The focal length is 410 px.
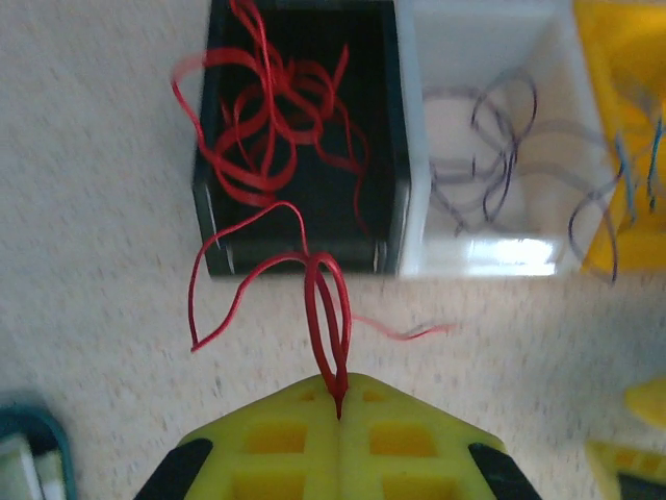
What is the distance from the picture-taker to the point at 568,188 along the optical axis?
0.857 feet

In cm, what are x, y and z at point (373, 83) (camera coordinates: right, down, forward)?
(2.8, -11.7, 28.7)

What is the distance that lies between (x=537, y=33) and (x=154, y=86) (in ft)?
0.968

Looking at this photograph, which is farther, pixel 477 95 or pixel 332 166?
pixel 477 95

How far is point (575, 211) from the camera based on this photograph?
252 mm

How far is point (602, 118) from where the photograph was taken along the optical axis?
244 mm

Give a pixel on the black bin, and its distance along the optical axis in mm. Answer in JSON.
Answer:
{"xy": [390, 156], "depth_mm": 234}

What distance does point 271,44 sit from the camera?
289 mm

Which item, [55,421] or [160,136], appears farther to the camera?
[160,136]

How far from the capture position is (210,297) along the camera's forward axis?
28.0cm

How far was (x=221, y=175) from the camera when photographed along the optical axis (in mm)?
225

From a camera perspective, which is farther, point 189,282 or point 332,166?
point 332,166

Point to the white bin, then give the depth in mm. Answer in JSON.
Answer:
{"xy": [458, 255], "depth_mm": 257}

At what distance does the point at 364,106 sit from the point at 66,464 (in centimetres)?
30.7

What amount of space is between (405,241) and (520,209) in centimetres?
12.0

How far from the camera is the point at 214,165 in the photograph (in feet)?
0.728

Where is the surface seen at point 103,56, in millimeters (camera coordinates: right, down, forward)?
(-191, -160, 334)

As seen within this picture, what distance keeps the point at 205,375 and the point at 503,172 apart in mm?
265

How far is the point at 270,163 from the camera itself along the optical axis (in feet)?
0.875
